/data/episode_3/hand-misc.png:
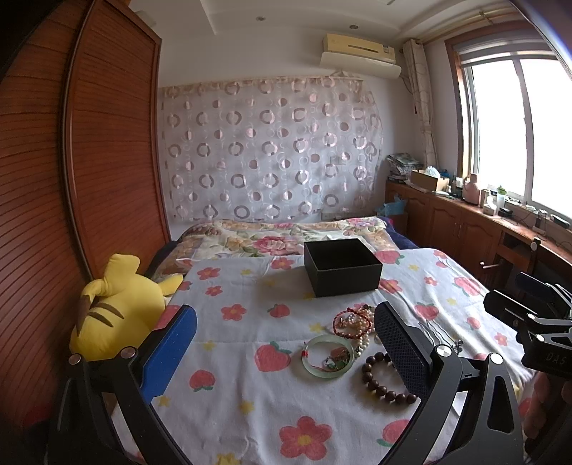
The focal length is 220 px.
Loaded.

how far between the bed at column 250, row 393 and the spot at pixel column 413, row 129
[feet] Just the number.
9.0
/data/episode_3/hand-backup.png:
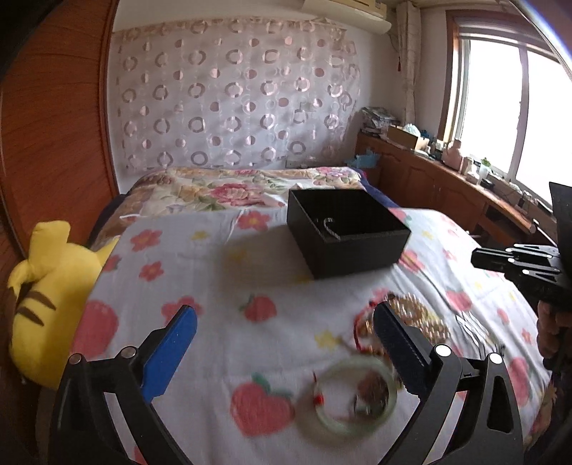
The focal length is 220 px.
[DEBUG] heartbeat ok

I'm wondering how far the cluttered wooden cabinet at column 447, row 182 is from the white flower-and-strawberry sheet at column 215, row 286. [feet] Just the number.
5.1
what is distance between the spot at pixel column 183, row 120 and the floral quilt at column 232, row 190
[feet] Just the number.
3.7
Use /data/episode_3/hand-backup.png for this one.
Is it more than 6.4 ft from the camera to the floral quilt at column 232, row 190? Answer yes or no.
no
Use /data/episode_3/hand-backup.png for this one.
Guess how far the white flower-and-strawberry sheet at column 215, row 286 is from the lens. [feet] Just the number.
0.7
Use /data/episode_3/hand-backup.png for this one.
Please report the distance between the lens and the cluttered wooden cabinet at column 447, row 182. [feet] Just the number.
3.8
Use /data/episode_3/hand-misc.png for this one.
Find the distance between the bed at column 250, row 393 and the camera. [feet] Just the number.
0.7
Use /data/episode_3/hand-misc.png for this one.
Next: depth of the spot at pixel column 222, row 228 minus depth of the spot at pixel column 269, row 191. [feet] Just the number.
-2.5
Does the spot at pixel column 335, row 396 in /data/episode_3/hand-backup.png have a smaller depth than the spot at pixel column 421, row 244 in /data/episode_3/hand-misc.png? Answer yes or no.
yes
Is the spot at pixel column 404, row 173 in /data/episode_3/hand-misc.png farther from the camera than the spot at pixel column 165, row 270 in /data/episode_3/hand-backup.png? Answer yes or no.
yes
